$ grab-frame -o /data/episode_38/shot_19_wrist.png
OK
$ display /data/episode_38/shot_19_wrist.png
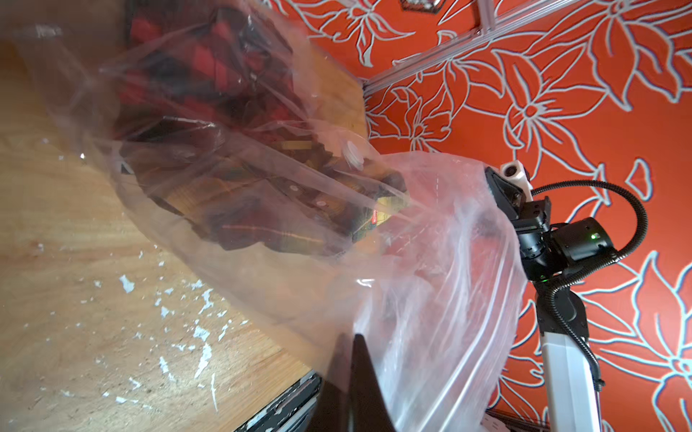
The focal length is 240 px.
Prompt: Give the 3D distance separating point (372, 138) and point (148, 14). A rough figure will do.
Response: 27 inches

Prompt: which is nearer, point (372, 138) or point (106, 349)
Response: Point (106, 349)

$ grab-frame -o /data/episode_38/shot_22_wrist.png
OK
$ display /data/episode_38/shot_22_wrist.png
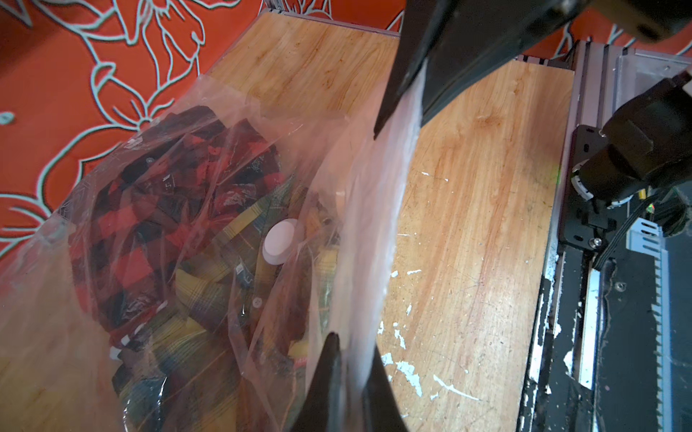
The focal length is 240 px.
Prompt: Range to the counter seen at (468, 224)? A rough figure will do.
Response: 14 inches

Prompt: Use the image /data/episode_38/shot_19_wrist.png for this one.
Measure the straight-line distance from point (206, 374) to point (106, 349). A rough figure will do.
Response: 5 inches

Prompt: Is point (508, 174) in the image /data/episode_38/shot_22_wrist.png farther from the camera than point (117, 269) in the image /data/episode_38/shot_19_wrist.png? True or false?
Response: True

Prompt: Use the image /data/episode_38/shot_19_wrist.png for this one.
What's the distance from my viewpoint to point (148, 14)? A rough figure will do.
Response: 12 inches

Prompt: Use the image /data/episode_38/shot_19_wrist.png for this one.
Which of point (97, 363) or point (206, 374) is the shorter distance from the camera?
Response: Point (97, 363)

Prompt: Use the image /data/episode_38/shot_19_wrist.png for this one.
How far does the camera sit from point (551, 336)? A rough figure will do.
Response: 14 inches

